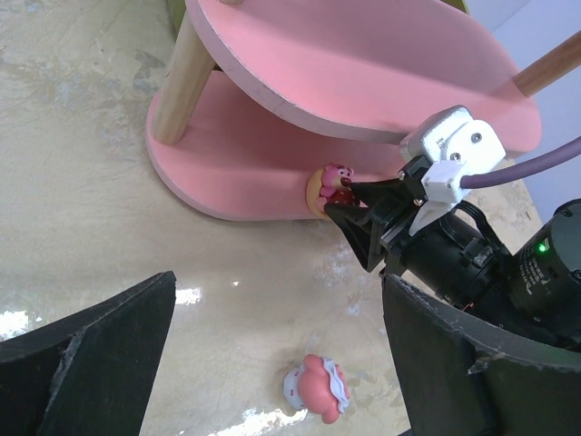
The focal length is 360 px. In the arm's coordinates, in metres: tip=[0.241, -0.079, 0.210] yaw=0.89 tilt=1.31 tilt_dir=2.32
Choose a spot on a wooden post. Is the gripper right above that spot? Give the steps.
Wooden post: at (564, 58)
Going straight down, the gripper lands at: (175, 334)
Error right in the image ≈ 0.300 m
Error up in the image ≈ 0.262 m
Image right, in the arm's axes = (cos(yaw), sin(yaw)) = (cos(0.89), sin(0.89)) = (0.629, 0.777)
Image up, in the arm's axes = (-sin(yaw), cos(yaw)) = (-0.777, 0.629)
Move = error right × image right + error up × image up = 0.300 × (0.629, 0.777) + 0.262 × (-0.777, 0.629) = (-0.015, 0.398) m
New position = tip + move = (0.241, -0.079) + (-0.015, 0.398) = (0.226, 0.319) m
Distance to move = √((-0.015)² + 0.398²) = 0.398 m
Lined up (within 0.02 m)? 0.398 ≥ 0.02, so no
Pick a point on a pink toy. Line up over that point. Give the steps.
Pink toy: at (315, 386)
Going straight down, the gripper lands at: (175, 334)
Error right in the image ≈ 0.114 m
Error up in the image ≈ -0.042 m
Image right, in the arm's axes = (cos(yaw), sin(yaw)) = (cos(0.89), sin(0.89)) = (0.629, 0.777)
Image up, in the arm's axes = (-sin(yaw), cos(yaw)) = (-0.777, 0.629)
Move = error right × image right + error up × image up = 0.114 × (0.629, 0.777) + (-0.042) × (-0.777, 0.629) = (0.104, 0.062) m
New position = tip + move = (0.241, -0.079) + (0.104, 0.062) = (0.345, -0.017) m
Distance to move = √(0.104² + 0.062²) = 0.121 m
Lined up before moving (within 0.02 m)? 0.121 ≥ 0.02, so no
